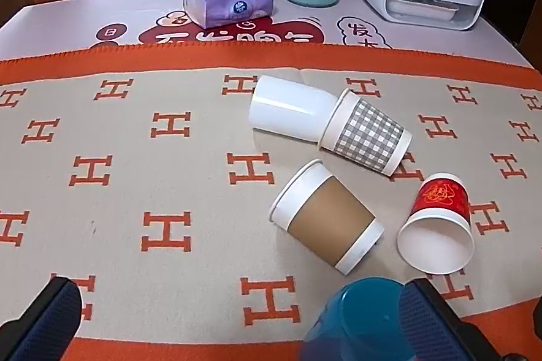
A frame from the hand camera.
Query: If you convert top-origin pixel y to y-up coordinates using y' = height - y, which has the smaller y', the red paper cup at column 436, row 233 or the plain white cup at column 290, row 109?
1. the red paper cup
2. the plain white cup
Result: 1
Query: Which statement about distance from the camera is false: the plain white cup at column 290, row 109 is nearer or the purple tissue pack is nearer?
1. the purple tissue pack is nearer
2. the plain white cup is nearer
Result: 1
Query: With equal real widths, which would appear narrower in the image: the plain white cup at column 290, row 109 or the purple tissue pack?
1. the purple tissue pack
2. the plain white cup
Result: 1
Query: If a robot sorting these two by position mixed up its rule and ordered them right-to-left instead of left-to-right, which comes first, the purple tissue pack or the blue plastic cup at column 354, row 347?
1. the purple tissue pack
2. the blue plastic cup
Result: 2
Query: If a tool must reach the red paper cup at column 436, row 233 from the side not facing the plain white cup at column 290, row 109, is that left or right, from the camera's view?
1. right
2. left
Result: 1
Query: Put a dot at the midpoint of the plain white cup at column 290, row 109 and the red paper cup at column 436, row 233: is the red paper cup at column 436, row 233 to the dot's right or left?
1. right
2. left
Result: 1
